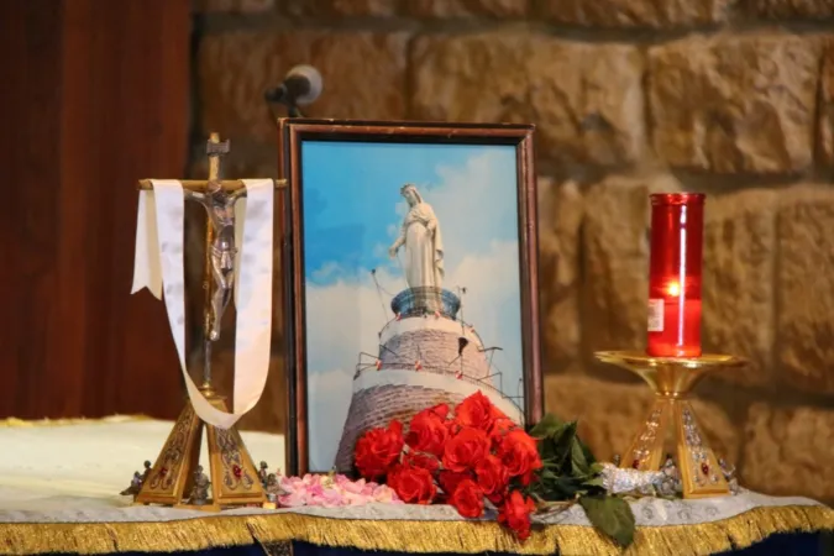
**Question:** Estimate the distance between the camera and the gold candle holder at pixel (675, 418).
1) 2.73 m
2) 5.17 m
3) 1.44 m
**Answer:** 1) 2.73 m

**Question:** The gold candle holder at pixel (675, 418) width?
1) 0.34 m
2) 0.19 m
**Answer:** 2) 0.19 m

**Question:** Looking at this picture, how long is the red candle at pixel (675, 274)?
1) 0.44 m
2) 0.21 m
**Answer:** 2) 0.21 m

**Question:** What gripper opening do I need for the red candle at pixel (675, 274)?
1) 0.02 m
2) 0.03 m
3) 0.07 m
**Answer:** 3) 0.07 m

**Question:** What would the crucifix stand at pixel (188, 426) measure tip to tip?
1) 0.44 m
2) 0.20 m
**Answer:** 1) 0.44 m

